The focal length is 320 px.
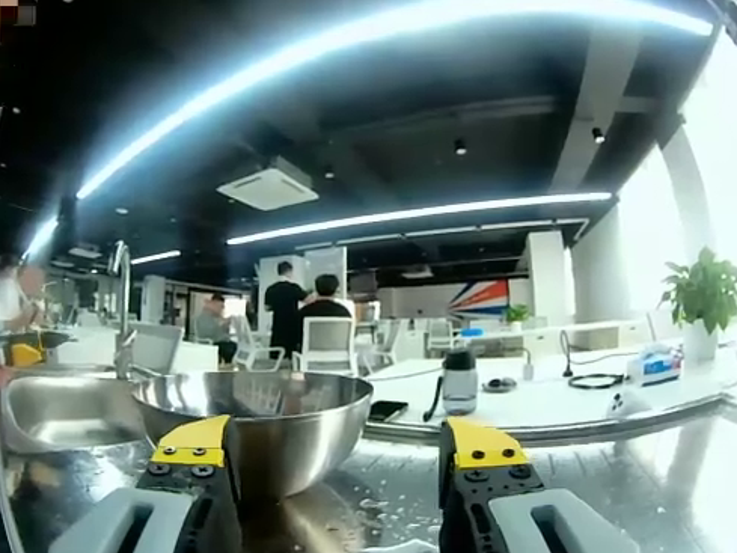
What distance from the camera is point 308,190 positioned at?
11.317 feet

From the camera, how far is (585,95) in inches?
76.11

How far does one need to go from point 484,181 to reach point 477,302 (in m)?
2.161

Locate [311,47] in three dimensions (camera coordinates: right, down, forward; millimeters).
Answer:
(-350, -1517, 1697)

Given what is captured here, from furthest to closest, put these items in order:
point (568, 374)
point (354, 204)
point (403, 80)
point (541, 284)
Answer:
point (541, 284), point (354, 204), point (403, 80), point (568, 374)

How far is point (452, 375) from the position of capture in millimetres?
589

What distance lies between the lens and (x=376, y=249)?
5.263 metres

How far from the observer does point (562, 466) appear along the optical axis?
0.723ft

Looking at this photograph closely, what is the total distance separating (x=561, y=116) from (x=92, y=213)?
20.631 feet

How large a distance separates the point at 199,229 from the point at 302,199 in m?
2.073

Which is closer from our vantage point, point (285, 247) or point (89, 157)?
point (89, 157)

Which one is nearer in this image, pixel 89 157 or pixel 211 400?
pixel 211 400

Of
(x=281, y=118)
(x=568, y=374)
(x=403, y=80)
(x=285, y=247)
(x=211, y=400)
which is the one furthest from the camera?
(x=285, y=247)

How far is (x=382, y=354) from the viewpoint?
3344 millimetres

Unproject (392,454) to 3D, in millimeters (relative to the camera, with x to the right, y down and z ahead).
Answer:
(29, 190, 305)

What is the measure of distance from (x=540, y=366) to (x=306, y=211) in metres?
3.800

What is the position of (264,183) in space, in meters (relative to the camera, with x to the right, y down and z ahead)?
(-1.110, -1.009, 3.218)

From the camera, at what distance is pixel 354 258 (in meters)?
5.260

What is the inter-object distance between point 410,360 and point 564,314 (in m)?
4.212

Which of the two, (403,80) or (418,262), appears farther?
(418,262)

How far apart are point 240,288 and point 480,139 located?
4.261 m

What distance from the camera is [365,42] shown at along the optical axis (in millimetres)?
1773

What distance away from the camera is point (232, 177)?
323.6 centimetres
